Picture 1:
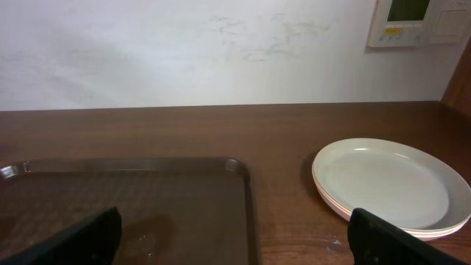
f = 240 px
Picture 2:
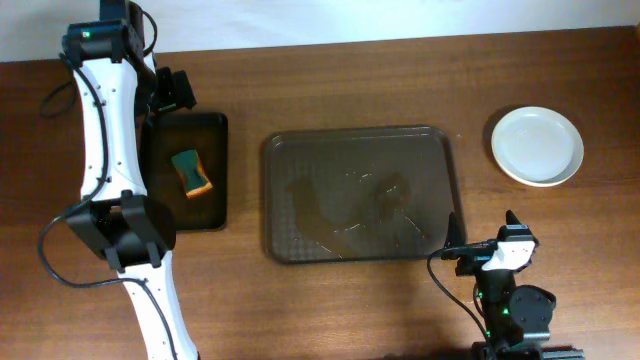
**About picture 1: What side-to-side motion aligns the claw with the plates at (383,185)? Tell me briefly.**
Measured sideways from the fingers, the position of the plates at (383,185) is 21.2 cm right.

